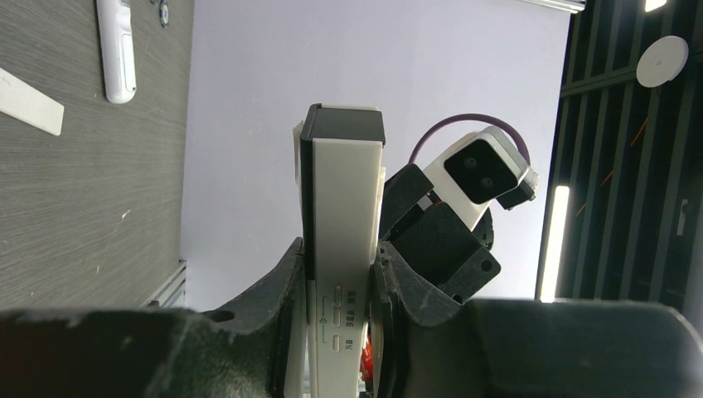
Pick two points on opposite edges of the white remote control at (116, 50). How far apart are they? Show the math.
True size ~ 3.2 cm
Edge pixels: (102, 52), (133, 49)
Size in pixels = sqrt((133 - 102)**2 + (52 - 49)**2) = 31 px
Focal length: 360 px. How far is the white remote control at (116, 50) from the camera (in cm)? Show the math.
Depth = focal length * true size / size in pixels = 360 * 3.2 / 31 = 37.2 cm
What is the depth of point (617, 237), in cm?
204.3
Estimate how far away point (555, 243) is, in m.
2.460
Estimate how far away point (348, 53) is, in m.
0.835
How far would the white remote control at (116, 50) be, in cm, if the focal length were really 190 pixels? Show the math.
Depth = focal length * true size / size in pixels = 190 * 3.2 / 31 = 19.6 cm
